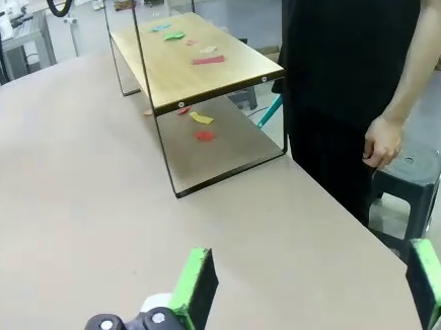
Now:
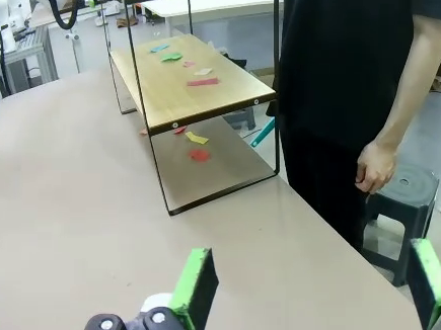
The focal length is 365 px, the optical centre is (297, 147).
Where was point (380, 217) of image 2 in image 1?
[385, 195]
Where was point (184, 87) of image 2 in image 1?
[188, 66]
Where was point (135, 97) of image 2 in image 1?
[139, 77]
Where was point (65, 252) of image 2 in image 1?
[70, 240]
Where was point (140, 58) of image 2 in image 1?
[143, 37]
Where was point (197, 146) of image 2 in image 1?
[202, 126]
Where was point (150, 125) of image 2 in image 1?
[156, 105]
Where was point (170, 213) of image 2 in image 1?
[177, 195]
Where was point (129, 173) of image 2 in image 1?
[133, 156]
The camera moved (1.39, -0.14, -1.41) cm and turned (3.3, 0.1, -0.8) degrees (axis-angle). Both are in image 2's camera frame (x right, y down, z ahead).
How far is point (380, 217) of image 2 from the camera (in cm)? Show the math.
In image 1: (385, 195)
Lens distortion: small
Without the rotation = (385, 195) rotated by (-3.3, -0.1, 0.8) degrees = (384, 218)
Shift in x = 384 - 380 = 4 px, too small to triangulate
Depth ≈ 155.0 cm
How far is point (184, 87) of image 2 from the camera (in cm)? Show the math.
In image 1: (188, 66)
Lens distortion: too large to triangulate
Depth ≈ 57.6 cm
